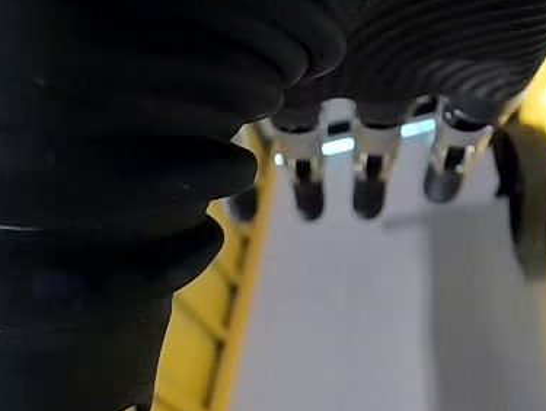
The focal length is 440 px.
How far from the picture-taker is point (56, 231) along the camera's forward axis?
0.050m

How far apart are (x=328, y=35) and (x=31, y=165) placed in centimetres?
4.3

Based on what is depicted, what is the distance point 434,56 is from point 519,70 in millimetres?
18

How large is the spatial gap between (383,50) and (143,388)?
7.2cm

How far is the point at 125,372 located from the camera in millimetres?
60

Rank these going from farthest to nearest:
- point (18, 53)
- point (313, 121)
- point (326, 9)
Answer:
point (313, 121) → point (326, 9) → point (18, 53)

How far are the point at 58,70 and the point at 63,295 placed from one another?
0.024 meters

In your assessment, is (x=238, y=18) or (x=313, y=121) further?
(x=313, y=121)

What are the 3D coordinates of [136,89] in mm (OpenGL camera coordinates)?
(-15, 13, -54)

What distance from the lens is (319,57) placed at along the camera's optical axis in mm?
71

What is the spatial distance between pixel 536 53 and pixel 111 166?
79 millimetres

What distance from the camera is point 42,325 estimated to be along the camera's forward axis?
0.170ft

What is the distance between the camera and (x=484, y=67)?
3.50 inches

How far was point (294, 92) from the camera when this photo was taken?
0.104 metres

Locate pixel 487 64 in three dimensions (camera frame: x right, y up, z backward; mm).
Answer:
(42, 27, -88)

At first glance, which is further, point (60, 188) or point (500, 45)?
point (500, 45)

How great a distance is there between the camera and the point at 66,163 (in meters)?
0.048

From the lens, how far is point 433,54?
86 millimetres

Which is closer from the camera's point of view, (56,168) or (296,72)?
(56,168)

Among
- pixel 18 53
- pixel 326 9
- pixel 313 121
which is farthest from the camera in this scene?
pixel 313 121

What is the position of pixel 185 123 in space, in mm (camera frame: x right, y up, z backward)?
(-11, 10, -62)

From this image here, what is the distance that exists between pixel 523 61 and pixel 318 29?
47 millimetres

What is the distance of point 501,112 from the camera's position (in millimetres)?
107
